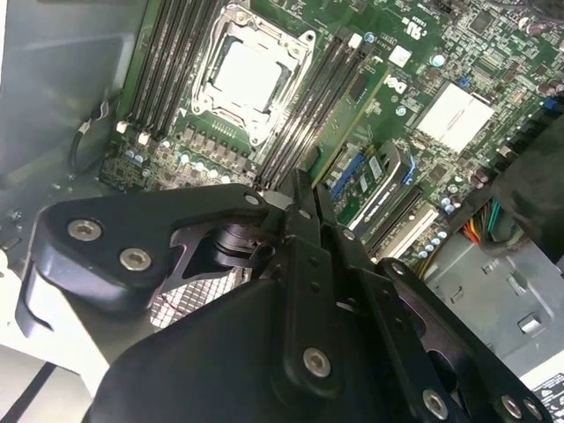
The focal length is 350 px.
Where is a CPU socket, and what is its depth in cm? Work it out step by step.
Position in the image: (253, 68)
Edges: (232, 123), (270, 23)
Size in pixels = √((270 − 232)² + (123 − 23)²) = 107 px
Physical size ≈ 8.2 cm
Depth = focal length × physical size / size in pixels = 350 × 8.2 / 107 = 26.8 cm
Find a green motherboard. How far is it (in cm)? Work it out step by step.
Position in the image: (394, 99)
Edges: (135, 49), (507, 148)
Size in pixels = √((507 − 135)² + (148 − 49)²) = 385 px
Physical size ≈ 31.5 cm
Depth = focal length × physical size / size in pixels = 350 × 31.5 / 385 = 28.6 cm
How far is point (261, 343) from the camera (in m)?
0.07
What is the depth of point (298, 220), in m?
0.13
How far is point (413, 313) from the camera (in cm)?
11.0
